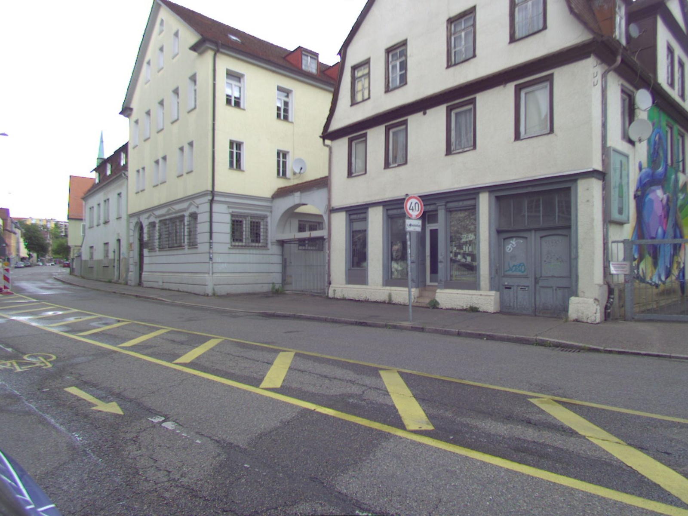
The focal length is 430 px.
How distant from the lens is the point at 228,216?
19.7 meters

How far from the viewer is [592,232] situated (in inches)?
409

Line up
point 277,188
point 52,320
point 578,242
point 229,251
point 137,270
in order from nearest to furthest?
point 578,242, point 52,320, point 229,251, point 277,188, point 137,270

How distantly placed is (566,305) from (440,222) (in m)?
4.42

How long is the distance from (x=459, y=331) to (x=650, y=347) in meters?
3.52

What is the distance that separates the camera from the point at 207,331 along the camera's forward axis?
974cm

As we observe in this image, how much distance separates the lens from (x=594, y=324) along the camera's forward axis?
10015 mm

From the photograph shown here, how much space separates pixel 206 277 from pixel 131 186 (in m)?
12.2

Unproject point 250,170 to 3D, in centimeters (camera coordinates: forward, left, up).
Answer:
(2030, 439, 400)

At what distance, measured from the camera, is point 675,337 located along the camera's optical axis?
838 cm

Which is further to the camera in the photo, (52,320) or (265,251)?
(265,251)

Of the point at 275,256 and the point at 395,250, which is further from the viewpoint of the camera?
the point at 275,256

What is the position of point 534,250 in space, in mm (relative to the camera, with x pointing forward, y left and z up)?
(11667, -5221, 191)

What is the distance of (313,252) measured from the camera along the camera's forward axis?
22.9m

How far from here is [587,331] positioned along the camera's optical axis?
9220 millimetres

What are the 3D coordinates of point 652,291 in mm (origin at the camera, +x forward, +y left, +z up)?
(12812, -9338, -994)

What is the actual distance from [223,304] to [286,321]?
5486mm

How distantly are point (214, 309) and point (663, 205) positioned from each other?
50.7 ft

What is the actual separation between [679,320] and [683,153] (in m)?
9.30

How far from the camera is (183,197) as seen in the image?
68.2 ft

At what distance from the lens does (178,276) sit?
2137cm

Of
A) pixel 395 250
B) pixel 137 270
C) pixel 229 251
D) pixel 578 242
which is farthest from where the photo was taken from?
pixel 137 270

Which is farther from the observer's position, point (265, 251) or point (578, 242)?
point (265, 251)
